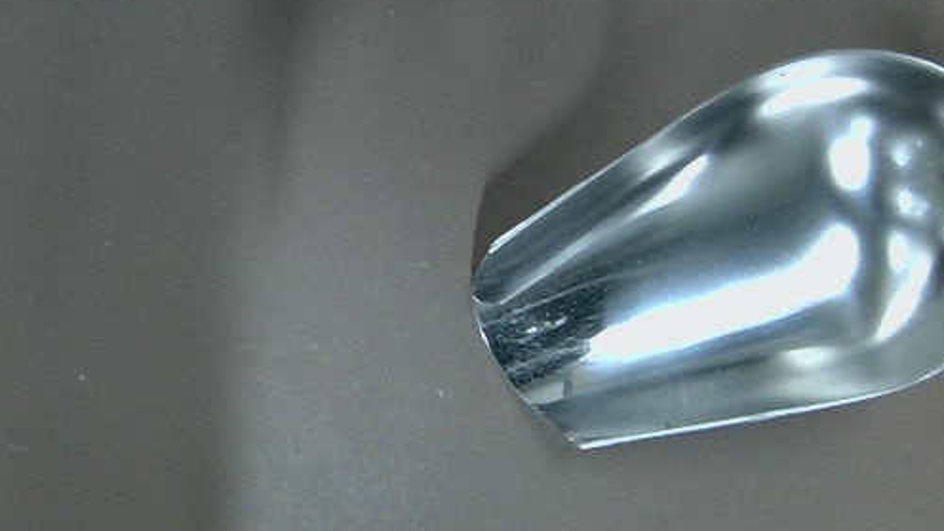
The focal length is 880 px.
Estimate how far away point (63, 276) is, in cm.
27.4
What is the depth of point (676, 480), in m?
0.286
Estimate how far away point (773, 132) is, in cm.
24.3
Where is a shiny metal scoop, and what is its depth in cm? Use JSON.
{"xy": [767, 263], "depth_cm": 25.2}
